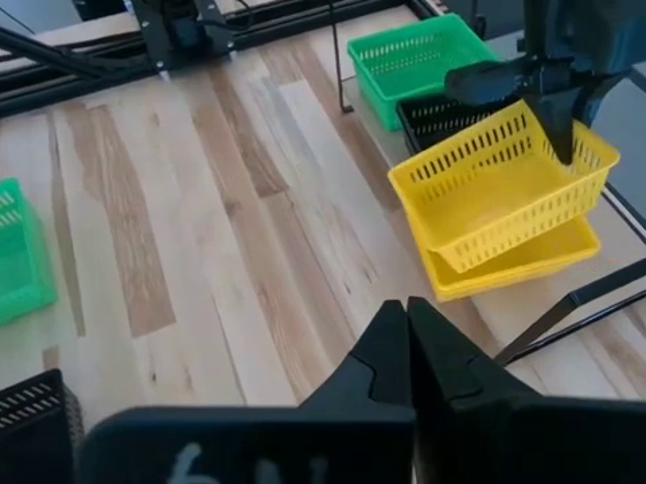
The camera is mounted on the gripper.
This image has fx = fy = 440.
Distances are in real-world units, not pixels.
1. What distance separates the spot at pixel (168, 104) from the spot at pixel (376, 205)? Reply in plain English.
A string stretched from the spot at pixel (168, 104) to the spot at pixel (376, 205) would measure 35.4 centimetres.
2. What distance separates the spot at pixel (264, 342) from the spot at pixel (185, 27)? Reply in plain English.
A string stretched from the spot at pixel (264, 342) to the spot at pixel (185, 27) would measure 48.9 centimetres.
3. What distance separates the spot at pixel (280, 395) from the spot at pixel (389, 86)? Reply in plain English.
A string stretched from the spot at pixel (280, 395) to the spot at pixel (389, 86) would measure 41.1 centimetres.
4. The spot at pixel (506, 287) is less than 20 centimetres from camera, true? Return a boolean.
False
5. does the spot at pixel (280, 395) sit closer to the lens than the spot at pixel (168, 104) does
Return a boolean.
True
